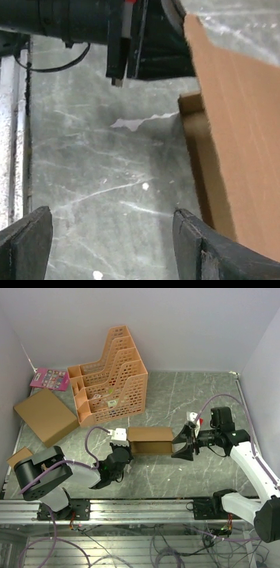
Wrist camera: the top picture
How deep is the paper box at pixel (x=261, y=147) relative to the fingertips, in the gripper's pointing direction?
8.4 centimeters
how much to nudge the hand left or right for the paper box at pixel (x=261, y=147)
10.6 centimeters to the right
